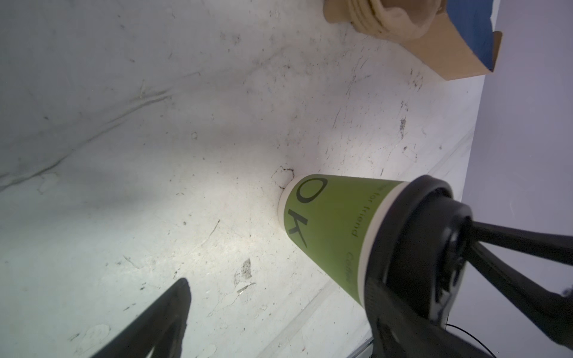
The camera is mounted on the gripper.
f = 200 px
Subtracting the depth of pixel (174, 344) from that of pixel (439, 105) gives 27.2 cm.
